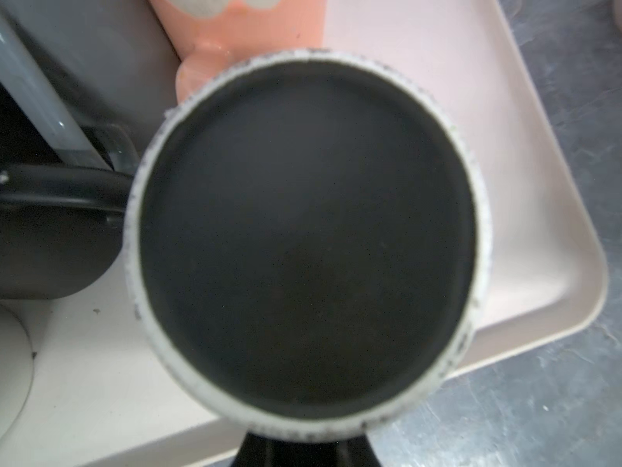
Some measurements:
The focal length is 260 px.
[INFO] how much farther the surface at (x=146, y=423) is than the surface at (x=46, y=104): 1.7 in
[INFO] how much farther the surface at (x=599, y=61) is than the surface at (x=61, y=276): 2.3 in
[INFO] Distance (the surface at (x=599, y=61), the surface at (x=146, y=423)): 14.2 in
